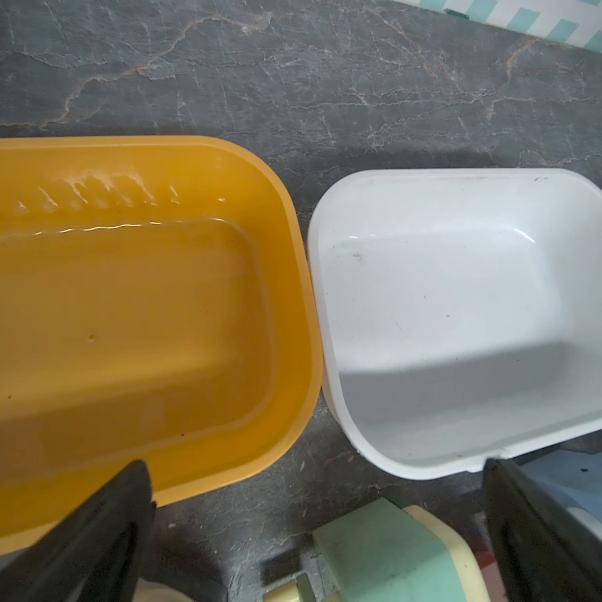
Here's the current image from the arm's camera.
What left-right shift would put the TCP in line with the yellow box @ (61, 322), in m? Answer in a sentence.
The lateral shift required before the jaws line up with the yellow box is 0.149 m left.
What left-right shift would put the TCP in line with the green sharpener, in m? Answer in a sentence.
The lateral shift required before the jaws line up with the green sharpener is 0.033 m right.
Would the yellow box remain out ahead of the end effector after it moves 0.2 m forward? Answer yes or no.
no
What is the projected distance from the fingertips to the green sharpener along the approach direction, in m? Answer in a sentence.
In the pointing direction, the distance still to close between the jaws and the green sharpener is 0.025 m.
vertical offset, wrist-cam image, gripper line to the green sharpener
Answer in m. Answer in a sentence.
The up/down move of the end effector in its own frame that lines it up with the green sharpener is 0.083 m down.
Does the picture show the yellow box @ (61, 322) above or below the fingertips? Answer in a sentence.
In the picture, the yellow box @ (61, 322) is above the fingertips.
